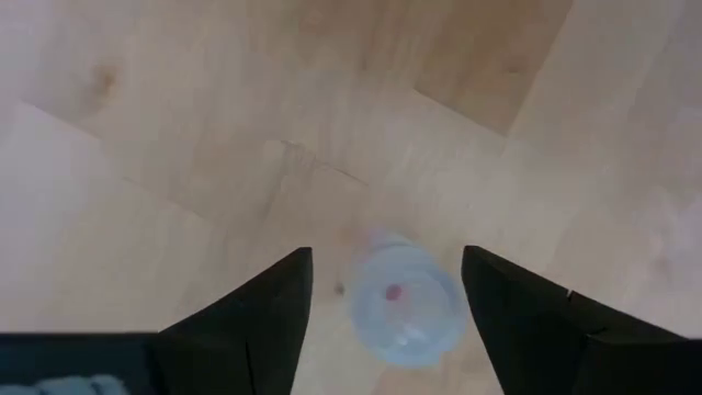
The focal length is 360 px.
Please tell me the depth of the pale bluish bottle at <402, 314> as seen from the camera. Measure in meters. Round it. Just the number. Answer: 0.15
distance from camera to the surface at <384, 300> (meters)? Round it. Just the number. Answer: 0.15
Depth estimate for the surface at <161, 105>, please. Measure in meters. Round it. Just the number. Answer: 0.14
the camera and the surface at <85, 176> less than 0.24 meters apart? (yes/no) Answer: yes
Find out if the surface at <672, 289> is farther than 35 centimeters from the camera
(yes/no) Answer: no
